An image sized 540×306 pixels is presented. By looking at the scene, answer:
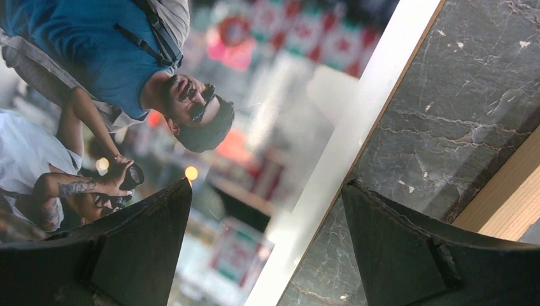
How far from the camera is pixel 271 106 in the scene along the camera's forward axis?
0.15 m

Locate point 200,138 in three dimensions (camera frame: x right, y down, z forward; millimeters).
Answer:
(-41, -10, 167)

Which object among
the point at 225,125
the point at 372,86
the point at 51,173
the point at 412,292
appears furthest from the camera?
the point at 51,173

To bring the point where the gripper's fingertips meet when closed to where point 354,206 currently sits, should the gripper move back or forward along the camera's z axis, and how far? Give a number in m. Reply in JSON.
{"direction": "back", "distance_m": 0.021}

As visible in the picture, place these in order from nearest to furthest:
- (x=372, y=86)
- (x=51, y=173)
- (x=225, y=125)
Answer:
1. (x=372, y=86)
2. (x=225, y=125)
3. (x=51, y=173)

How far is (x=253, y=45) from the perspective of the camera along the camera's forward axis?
15.3 cm

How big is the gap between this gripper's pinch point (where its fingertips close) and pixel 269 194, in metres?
0.01

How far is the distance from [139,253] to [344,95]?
11.7 cm

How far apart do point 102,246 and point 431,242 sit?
0.08m

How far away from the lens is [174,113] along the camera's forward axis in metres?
0.17

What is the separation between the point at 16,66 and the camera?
18.9cm

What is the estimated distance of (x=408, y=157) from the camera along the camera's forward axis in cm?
14.4

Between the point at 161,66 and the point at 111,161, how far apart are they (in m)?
0.07

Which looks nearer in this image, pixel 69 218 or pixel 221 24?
pixel 221 24

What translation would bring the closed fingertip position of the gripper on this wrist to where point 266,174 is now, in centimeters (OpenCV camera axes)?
(0.0, -0.5, 1.0)

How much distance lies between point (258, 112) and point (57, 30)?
147mm

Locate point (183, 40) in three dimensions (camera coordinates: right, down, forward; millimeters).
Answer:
(-51, -67, 162)

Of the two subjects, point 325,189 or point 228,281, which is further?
point 228,281

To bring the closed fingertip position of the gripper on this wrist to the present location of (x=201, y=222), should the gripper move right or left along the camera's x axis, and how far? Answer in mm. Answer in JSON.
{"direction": "left", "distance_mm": 40}

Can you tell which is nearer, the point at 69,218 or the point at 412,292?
the point at 412,292

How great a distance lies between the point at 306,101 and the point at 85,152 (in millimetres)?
153

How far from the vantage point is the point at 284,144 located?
0.15 meters

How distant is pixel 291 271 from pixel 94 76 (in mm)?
176

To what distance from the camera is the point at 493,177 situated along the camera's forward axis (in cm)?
13.6

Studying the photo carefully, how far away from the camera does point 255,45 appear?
0.500 ft

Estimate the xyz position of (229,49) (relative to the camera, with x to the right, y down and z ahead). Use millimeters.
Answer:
(-22, -59, 156)

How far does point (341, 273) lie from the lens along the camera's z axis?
159 millimetres
